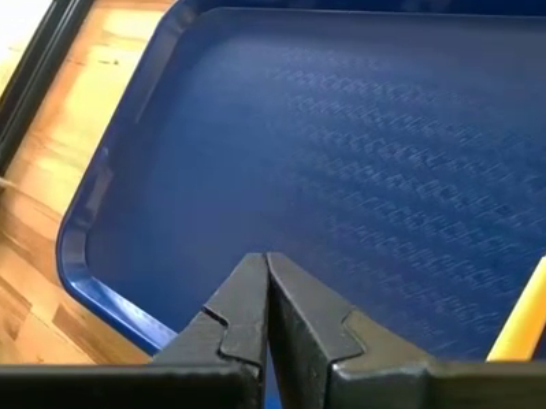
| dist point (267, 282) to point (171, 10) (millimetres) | 466 |
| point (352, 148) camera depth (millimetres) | 356 |
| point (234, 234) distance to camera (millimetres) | 378 |
